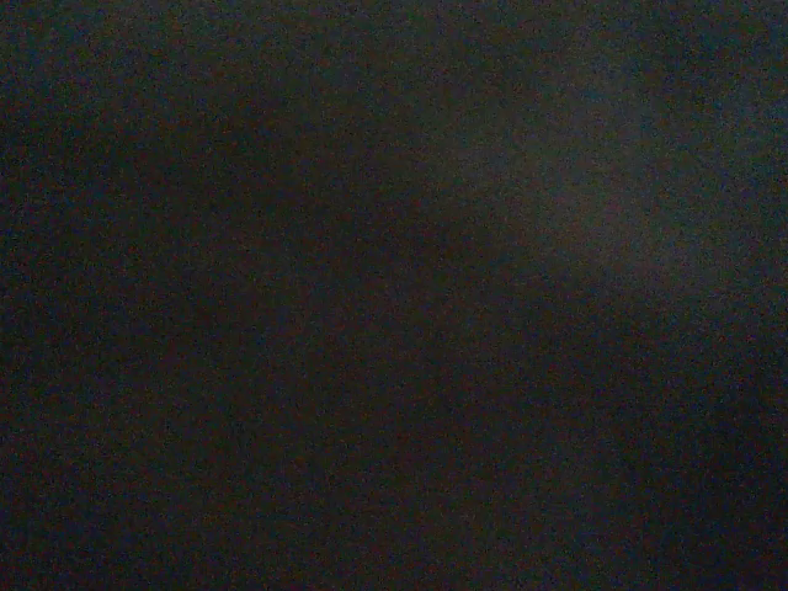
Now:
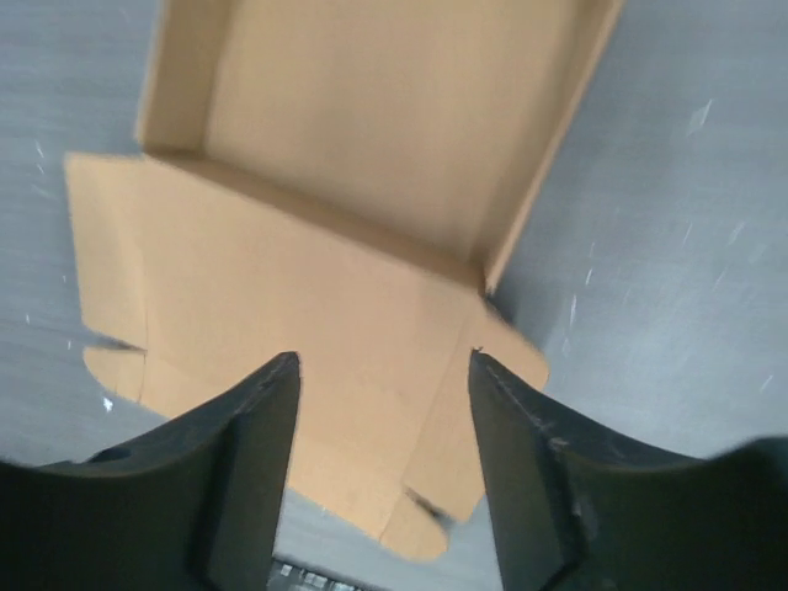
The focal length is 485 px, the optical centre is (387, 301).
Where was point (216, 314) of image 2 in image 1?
out of view
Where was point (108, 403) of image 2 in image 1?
out of view
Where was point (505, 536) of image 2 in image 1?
on the gripper
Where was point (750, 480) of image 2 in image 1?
on the gripper
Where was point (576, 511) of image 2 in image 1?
on the gripper
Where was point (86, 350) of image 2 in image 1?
out of view
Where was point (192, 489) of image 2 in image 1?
on the gripper
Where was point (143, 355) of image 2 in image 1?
out of view
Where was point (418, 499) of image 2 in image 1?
out of view
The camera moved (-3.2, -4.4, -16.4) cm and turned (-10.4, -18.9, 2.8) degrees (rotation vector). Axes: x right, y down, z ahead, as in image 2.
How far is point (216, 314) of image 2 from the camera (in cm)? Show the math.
In image 1: out of view, so can't triangulate
Estimated depth ≈ 37.3 cm
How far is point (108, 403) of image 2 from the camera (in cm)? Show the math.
In image 1: out of view, so can't triangulate
Estimated depth ≈ 46.7 cm
